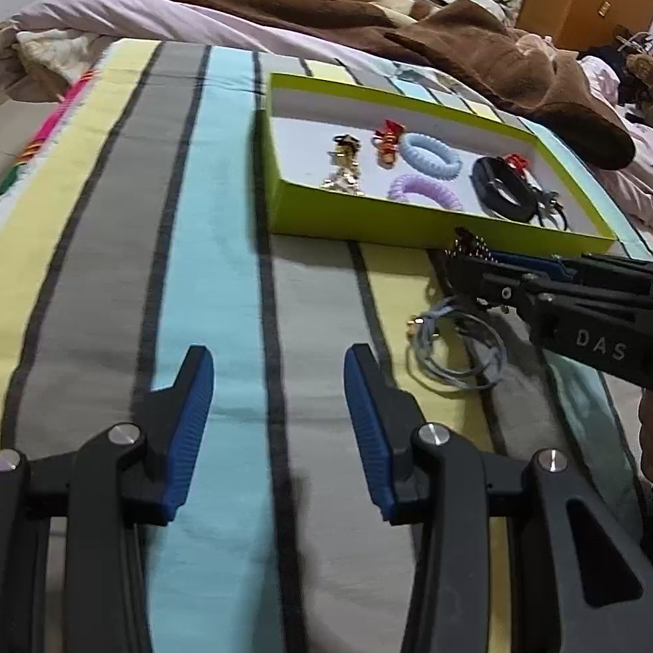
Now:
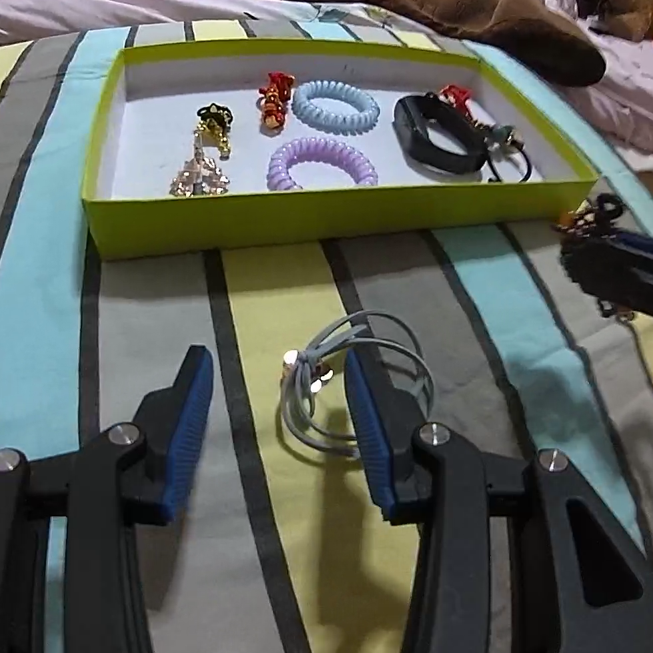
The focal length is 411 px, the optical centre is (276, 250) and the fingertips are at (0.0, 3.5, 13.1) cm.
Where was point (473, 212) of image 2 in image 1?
[527, 244]
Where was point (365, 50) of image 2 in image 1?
[450, 114]
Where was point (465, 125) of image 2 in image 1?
[523, 186]
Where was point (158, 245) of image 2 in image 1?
[319, 228]
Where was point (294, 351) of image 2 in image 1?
[419, 313]
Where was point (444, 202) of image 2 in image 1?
[511, 235]
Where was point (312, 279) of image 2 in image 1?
[422, 272]
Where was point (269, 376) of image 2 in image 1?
[399, 330]
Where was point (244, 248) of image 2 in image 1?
[375, 244]
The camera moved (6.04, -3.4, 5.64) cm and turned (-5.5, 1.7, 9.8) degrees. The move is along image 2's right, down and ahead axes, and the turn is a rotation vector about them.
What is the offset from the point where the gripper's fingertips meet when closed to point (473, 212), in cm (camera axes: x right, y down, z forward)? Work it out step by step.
Match in image 1: (527, 244)
Lens distortion: too large to triangulate
Depth ≈ 18.7 cm
Right of the camera ≈ 9.8 cm
Down from the camera ≈ -1.9 cm
Offset = (right, down, depth) − fingertips = (9.8, -1.9, 18.7) − (0.0, 3.5, 13.1) = (9.8, -5.4, 5.6) cm
If I closed now, would that point be between the fingertips? no
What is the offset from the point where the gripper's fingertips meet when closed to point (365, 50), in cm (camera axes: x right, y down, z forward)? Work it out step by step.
Match in image 1: (450, 114)
Lens distortion: too large to triangulate
Depth ≈ 26.6 cm
Right of the camera ≈ 6.5 cm
Down from the camera ≈ -14.5 cm
Offset = (right, down, depth) − fingertips = (6.5, -14.5, 26.6) − (0.0, 3.5, 13.1) = (6.5, -18.0, 13.5) cm
If I closed now, would that point be between the fingertips? no
